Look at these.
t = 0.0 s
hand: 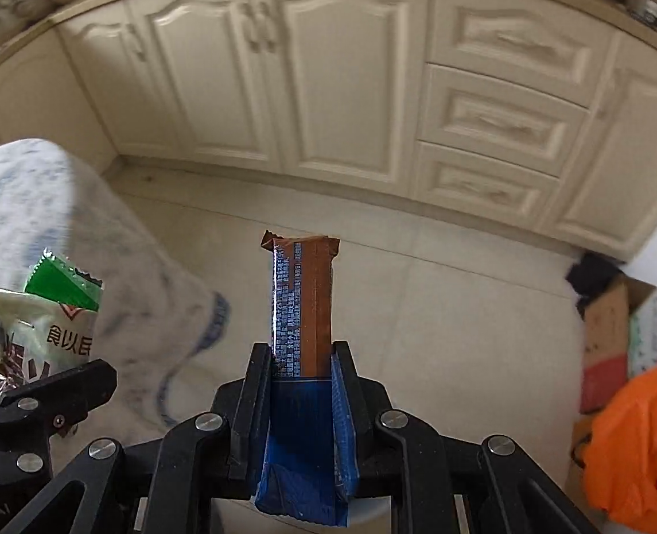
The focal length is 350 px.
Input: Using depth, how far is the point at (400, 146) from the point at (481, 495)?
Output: As the crow flies, the point at (400, 146) to the point at (481, 495) is 911 mm.
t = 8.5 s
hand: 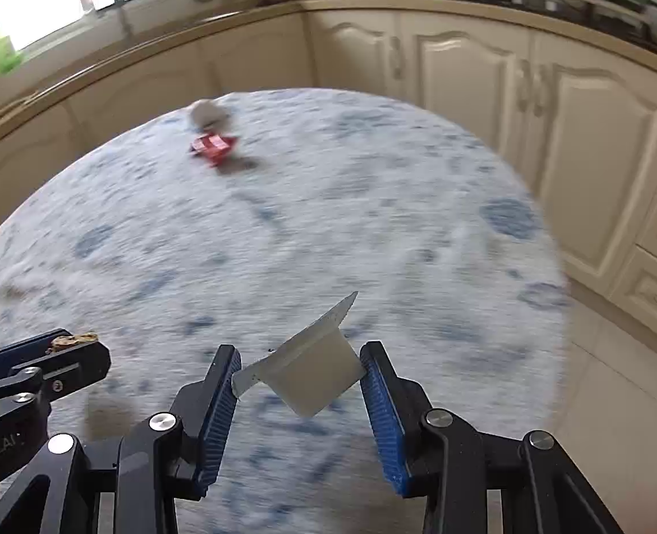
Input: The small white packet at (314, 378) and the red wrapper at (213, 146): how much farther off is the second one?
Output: Subtracting the depth of the small white packet at (314, 378) from that of the red wrapper at (213, 146) gives 183 mm.
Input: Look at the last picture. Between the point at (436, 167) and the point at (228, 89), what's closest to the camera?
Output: Checking the point at (436, 167) against the point at (228, 89), the one with less depth is the point at (436, 167).
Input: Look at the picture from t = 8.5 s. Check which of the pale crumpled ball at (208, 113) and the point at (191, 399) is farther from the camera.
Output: Ranking the pale crumpled ball at (208, 113) and the point at (191, 399) by depth, the farther comes out as the pale crumpled ball at (208, 113).
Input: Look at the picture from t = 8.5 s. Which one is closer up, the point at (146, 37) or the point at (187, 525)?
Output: Between the point at (146, 37) and the point at (187, 525), the one that comes first in depth is the point at (187, 525).
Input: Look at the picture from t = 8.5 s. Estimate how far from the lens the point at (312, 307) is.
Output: The point at (312, 307) appears at a camera distance of 170 mm.
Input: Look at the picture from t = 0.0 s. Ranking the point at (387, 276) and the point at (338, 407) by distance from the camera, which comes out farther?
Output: Out of the point at (387, 276) and the point at (338, 407), the one further from the camera is the point at (387, 276).
